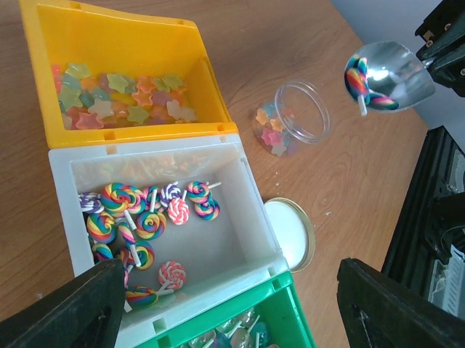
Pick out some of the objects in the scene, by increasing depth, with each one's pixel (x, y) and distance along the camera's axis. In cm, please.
1. colorful swirl lollipop: [101, 227], 20.9 cm
2. colorful swirl lollipop: [137, 296], 20.9 cm
3. yellow plastic bin: [61, 32], 22.3 cm
4. star-shaped candy: [86, 120], 24.1 cm
5. star-shaped candy: [70, 97], 24.6 cm
6. star-shaped candy: [102, 109], 25.9 cm
7. star-shaped candy: [78, 71], 26.0 cm
8. colorful swirl lollipop: [170, 191], 26.6 cm
9. star-shaped candy: [116, 82], 27.7 cm
10. white plastic bin: [223, 257], 28.0 cm
11. colorful swirl lollipop: [198, 192], 28.1 cm
12. star-shaped candy: [136, 114], 28.3 cm
13. colorful swirl lollipop: [210, 209], 28.4 cm
14. star-shaped candy: [143, 98], 29.4 cm
15. star-shaped candy: [146, 84], 30.2 cm
16. star-shaped candy: [160, 85], 31.0 cm
17. star-shaped candy: [173, 81], 31.7 cm
18. star-shaped candy: [261, 116], 37.0 cm
19. star-shaped candy: [278, 150], 37.0 cm
20. clear plastic jar: [296, 117], 42.8 cm

